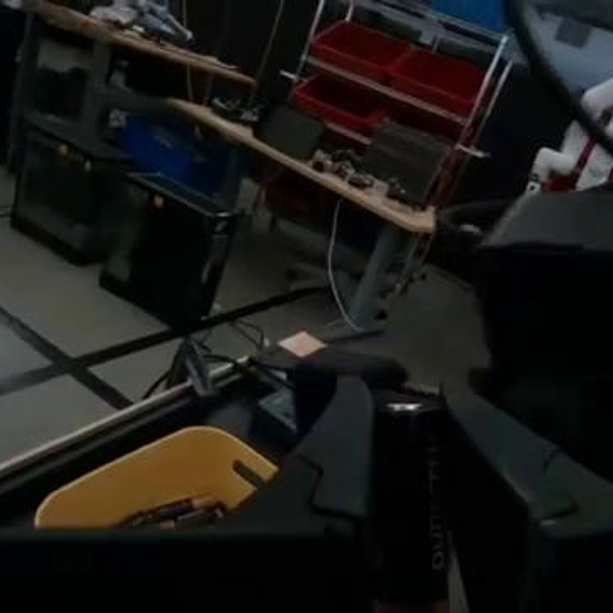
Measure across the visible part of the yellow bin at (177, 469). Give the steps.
Real span ≈ 14.1 cm
Edges: (55, 491), (264, 459)
Apparent span = √((264 − 55)² + (491 − 459)²) = 211 px
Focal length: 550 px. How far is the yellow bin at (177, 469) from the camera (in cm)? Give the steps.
Depth = focal length × real span / apparent span = 550 × 14.1 / 211 = 36.8 cm
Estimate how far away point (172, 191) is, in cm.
233.2
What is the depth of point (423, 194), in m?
2.838
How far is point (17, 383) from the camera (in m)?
1.741
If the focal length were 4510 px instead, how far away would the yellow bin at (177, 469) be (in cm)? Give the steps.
Depth = focal length × real span / apparent span = 4510 × 14.1 / 211 = 301.4 cm
